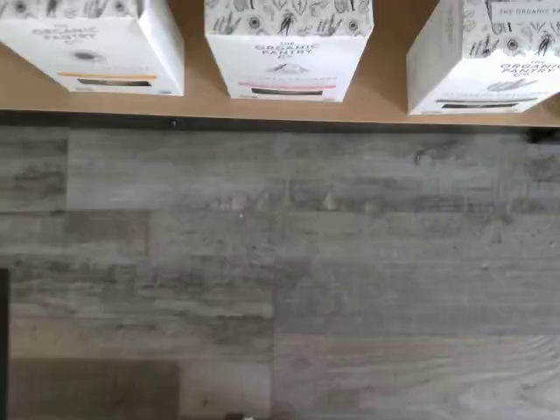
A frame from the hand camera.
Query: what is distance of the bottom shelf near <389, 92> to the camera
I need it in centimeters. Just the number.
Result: 56.4
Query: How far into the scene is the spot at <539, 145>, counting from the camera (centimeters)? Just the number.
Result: 63.4
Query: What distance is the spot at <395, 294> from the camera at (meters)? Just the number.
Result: 0.619
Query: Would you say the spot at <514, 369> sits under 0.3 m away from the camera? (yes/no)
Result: No
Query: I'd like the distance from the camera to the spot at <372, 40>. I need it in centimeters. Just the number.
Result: 56.5
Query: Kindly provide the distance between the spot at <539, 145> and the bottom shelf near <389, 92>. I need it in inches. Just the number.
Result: 8.2
